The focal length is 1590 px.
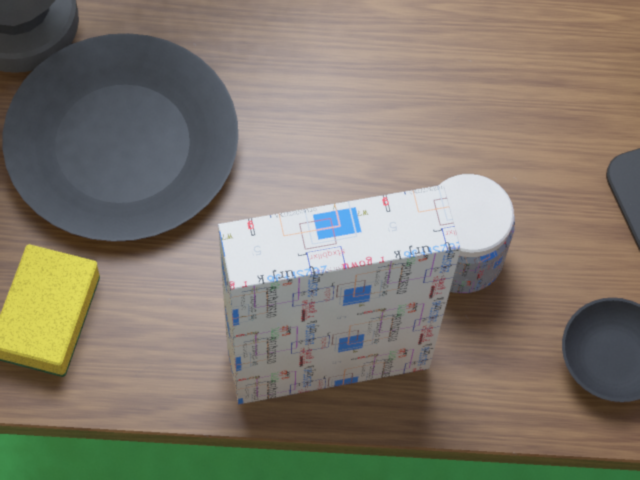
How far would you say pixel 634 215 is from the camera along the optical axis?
1.602m

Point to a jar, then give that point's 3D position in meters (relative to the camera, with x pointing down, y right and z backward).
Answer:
(479,230), at (-0.009, 0.150, -1.492)

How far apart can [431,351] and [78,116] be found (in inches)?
17.59

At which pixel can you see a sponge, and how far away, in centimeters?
(46,309), 151.5 centimeters

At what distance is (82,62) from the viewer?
165.2 cm

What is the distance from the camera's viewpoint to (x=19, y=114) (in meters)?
1.621

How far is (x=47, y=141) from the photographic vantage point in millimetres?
1623

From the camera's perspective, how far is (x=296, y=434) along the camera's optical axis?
1.507 meters

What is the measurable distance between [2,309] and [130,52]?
0.316 metres

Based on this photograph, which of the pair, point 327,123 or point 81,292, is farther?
point 327,123

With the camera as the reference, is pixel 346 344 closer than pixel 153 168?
Yes

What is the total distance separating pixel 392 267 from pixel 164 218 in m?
0.363

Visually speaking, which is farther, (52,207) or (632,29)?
(632,29)

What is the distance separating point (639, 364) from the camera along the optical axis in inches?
60.70

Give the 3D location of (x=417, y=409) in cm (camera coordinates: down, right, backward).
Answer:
(16.2, 9.3, -152.1)

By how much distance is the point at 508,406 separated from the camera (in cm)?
152.5

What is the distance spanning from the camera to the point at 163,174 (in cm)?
161.4

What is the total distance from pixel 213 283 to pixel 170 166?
5.33 inches

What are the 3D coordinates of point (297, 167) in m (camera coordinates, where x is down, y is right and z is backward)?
(-0.074, -0.023, -1.625)
